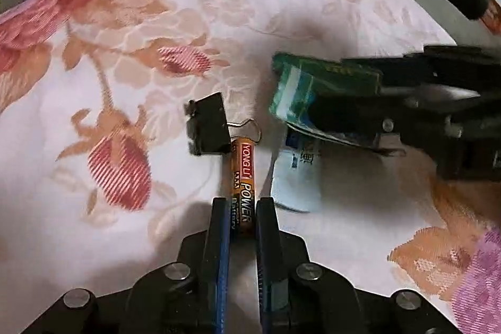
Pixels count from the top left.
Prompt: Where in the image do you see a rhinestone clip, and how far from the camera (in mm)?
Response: The camera can't see the rhinestone clip from here.

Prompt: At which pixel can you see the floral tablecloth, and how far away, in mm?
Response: <35, 193>, 101 mm

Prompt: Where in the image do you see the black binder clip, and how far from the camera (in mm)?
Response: <208, 125>, 139 mm

